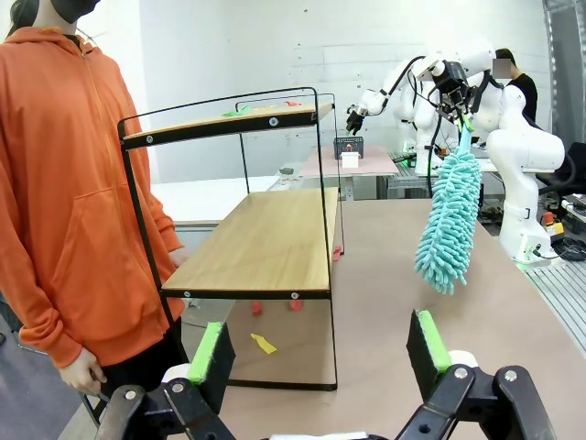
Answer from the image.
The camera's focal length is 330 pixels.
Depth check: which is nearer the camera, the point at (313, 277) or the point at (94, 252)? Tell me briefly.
the point at (313, 277)
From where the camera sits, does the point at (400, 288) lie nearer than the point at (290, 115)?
no
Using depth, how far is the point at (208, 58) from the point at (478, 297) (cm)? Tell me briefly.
~290.1 centimeters
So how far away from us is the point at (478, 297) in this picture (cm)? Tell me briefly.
Depth: 53.6 centimeters.
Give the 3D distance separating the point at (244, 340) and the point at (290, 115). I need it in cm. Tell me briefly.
My estimate is 37.2 centimeters.
